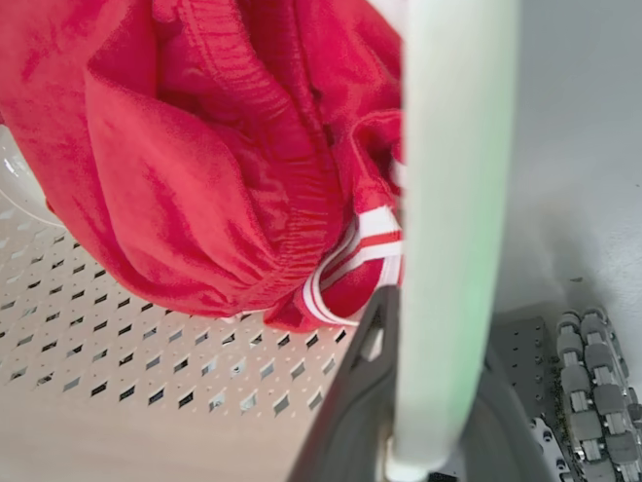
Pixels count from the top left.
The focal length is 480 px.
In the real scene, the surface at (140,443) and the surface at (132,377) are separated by three centimetres, point to point.
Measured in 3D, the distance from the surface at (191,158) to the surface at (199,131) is one centimetre.
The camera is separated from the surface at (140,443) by eighteen centimetres.
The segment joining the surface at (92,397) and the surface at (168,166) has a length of ten centimetres.
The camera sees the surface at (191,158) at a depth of seventeen centimetres.
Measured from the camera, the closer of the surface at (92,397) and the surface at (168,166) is the surface at (168,166).
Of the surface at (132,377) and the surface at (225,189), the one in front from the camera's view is the surface at (225,189).
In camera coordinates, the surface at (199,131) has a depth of seventeen centimetres.
